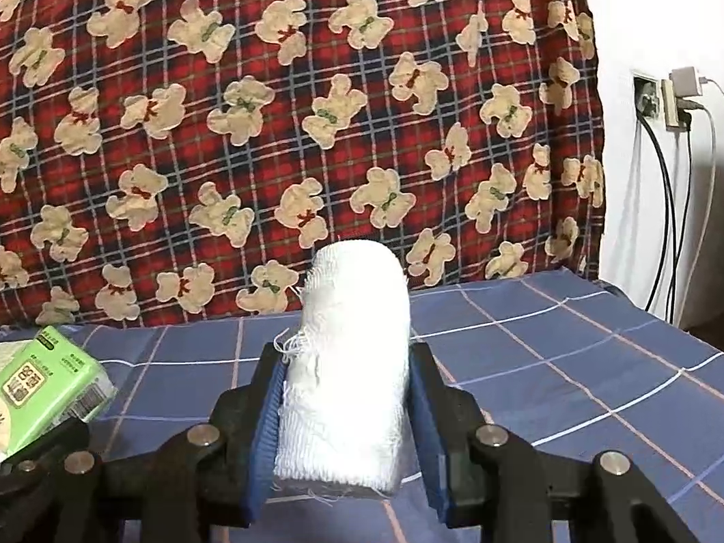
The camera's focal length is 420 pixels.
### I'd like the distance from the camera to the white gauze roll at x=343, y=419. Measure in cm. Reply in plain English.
The distance from the camera to the white gauze roll at x=343, y=419 is 9.5 centimeters.

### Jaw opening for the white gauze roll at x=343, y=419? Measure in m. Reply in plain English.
To grasp the white gauze roll at x=343, y=419, the gripper must open about 0.032 meters.

